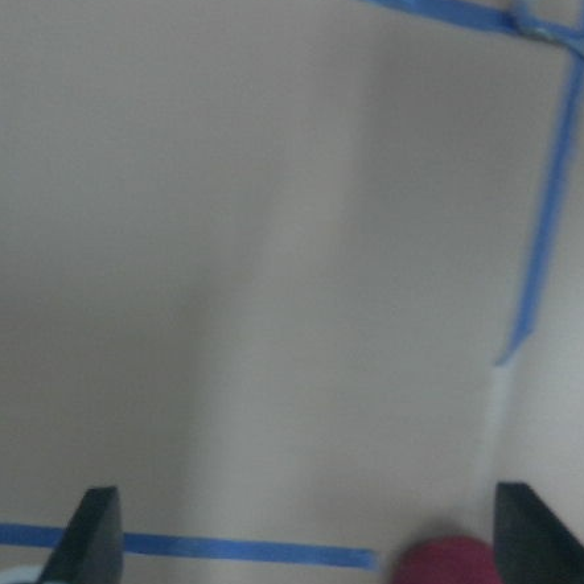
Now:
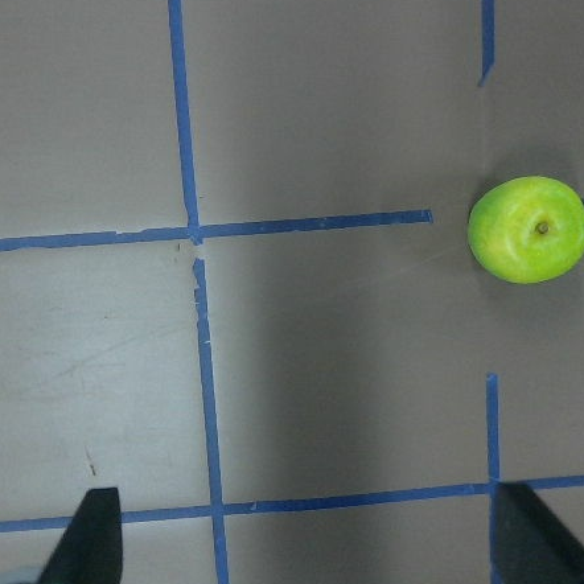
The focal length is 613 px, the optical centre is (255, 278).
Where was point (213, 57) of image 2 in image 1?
[18, 201]
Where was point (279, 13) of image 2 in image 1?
[170, 150]
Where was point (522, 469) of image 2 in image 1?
out of view
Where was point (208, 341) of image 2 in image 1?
out of view
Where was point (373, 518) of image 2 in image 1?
out of view
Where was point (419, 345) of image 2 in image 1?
out of view
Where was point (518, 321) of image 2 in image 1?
out of view
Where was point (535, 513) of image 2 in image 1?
on the gripper
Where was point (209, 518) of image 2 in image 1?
out of view
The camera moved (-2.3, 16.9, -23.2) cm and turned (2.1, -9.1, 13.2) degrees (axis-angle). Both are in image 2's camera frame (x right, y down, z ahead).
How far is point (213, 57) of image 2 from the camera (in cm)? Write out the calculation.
In image 1: (18, 201)
Lens distortion: small
Corrected for the turn = (18, 201) rotated by (-2.1, 9.1, -13.2) degrees = (116, 269)
Shift in y = 269 − 57 = 212 px
Pixels from centre = 269 − 278 = -9 px
Depth = (focal length × move down − pixels from centre × move ahead) / shift = (613 × 16.9 − (-9) × (-23.2)) / 212 = (10359.7 − 208.8) / 212 = 10150.9 / 212 = 47.9 cm
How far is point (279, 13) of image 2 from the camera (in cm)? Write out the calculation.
In image 1: (170, 150)
Lens distortion: small
Corrected for the turn = (170, 150) rotated by (-2.1, 9.1, -13.2) degrees = (243, 186)
Shift in y = 186 − 13 = 173 px
Pixels from centre = 186 − 278 = -92 px
Depth = (focal length × move down − pixels from centre × move ahead) / shift = (613 × 16.9 − (-92) × (-23.2)) / 173 = (10359.7 − 2134.4) / 173 = 8225.3 / 173 = 47.5 cm
